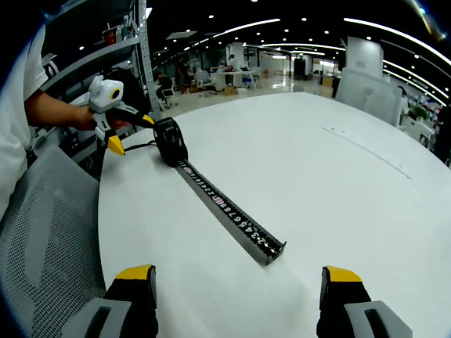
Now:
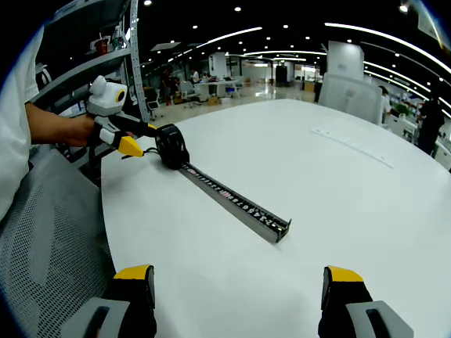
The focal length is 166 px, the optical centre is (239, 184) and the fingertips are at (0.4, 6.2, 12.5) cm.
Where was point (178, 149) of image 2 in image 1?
[175, 145]
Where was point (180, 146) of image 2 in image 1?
[177, 142]
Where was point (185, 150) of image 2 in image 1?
[183, 146]
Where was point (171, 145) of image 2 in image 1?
[167, 140]
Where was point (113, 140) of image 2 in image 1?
[104, 139]
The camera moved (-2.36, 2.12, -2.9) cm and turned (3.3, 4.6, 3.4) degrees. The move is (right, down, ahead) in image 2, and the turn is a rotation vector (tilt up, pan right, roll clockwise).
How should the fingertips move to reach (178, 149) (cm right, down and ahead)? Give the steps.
Same point in image 1: (175, 145)
Lens distortion: small
Without the rotation = (175, 145) rotated by (-3.3, -4.6, -3.4) degrees = (158, 158)
Disparity in x = 158 - 178 = -20 px
Pixels from centre = 158 - 239 = -81 px
Depth = (focal length × move right - pixels from centre × move ahead) / disparity = (166 × (-2.36) - (-81) × (-2.9)) / (-20) = (-391.76 - 234.9) / (-20) = -626.66 / (-20) = 31.3 cm
Right of the camera ≈ -12.4 cm
Down from the camera ≈ -7.1 cm
From the fingertips = (right, down, depth) - fingertips = (-12.4, -7.1, 31.3) - (0.4, 6.2, 12.5) = (-12.8, -13.3, 18.8) cm
Is that point where the fingertips would close? no
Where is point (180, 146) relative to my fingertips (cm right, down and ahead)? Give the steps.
Same point in image 1: (177, 142)
Lens distortion: small
Without the rotation = (177, 142) rotated by (-3.3, -4.6, -3.4) degrees = (160, 155)
Disparity in x = 160 - 180 = -20 px
Pixels from centre = 160 - 239 = -79 px
Depth = (focal length × move right - pixels from centre × move ahead) / disparity = (166 × (-2.36) - (-79) × (-2.9)) / (-20) = (-391.76 - 229.1) / (-20) = -620.86 / (-20) = 31.0 cm
Right of the camera ≈ -11.8 cm
Down from the camera ≈ -7.6 cm
From the fingertips = (right, down, depth) - fingertips = (-11.8, -7.6, 31.0) - (0.4, 6.2, 12.5) = (-12.2, -13.8, 18.5) cm
Is that point where the fingertips would close? no
